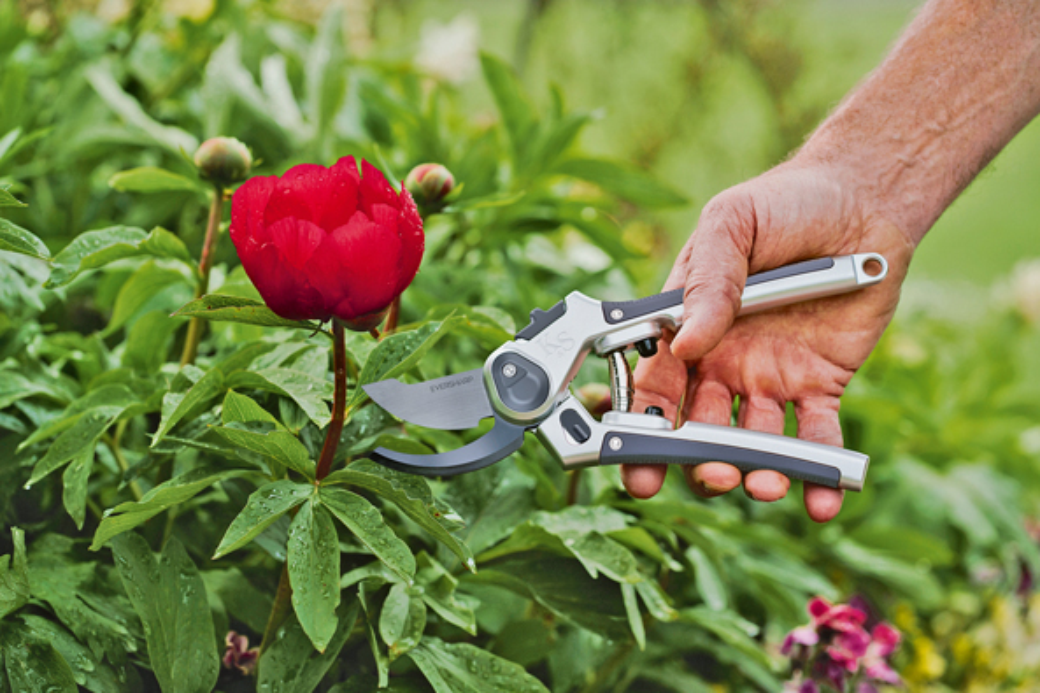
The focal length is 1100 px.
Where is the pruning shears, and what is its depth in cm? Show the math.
Pixel: (621, 432)
Opposite edges: (383, 407), (884, 274)
Apparent span = √((884 - 383)² + (407 - 274)²) = 518 px
Physical span ≈ 21.8 cm
Distance = focal length × physical span / apparent span = 1100 × 21.8 / 518 = 46.3 cm
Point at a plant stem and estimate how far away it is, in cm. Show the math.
Pixel: (320, 472)
Opposite edges: (260, 651), (341, 325)
Apparent span = √((341 - 260)² + (651 - 325)²) = 336 px
Physical span ≈ 13.3 cm
Distance = focal length × physical span / apparent span = 1100 × 13.3 / 336 = 43.5 cm
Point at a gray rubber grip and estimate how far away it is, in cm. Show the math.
Pixel: (709, 453)
Opposite edges: (604, 444), (840, 472)
Apparent span = √((840 - 604)² + (472 - 444)²) = 238 px
Physical span ≈ 10.0 cm
Distance = focal length × physical span / apparent span = 1100 × 10.0 / 238 = 46.2 cm
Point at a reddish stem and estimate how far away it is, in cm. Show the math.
Pixel: (204, 272)
Opposite edges: (185, 364), (220, 186)
Apparent span = √((220 - 185)² + (364 - 186)²) = 181 px
Physical span ≈ 8.1 cm
Distance = focal length × physical span / apparent span = 1100 × 8.1 / 181 = 49.2 cm
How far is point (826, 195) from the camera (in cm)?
54.1
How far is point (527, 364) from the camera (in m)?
0.45
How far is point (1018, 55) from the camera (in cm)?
57.4
